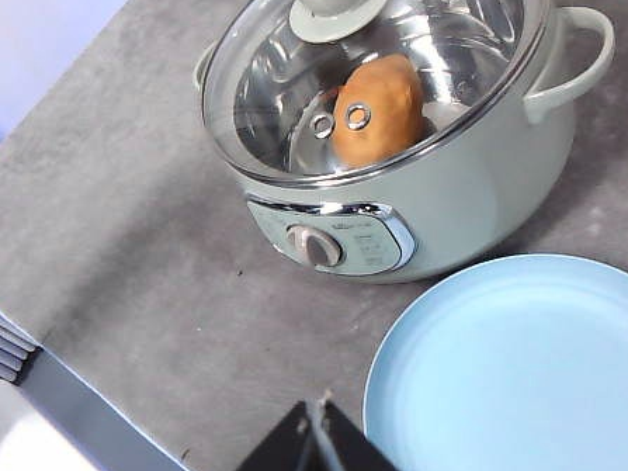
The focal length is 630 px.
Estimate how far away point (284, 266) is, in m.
0.533
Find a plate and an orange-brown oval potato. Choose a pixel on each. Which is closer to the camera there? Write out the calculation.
Plate: at (543, 391), depth ≈ 39.2 cm
Orange-brown oval potato: at (385, 85), depth ≈ 43.2 cm
Comparison: 39.2 < 43.2
Answer: plate
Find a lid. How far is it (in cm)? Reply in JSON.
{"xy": [464, 18], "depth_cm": 47.2}
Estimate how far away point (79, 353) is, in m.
0.581
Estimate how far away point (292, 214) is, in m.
0.401
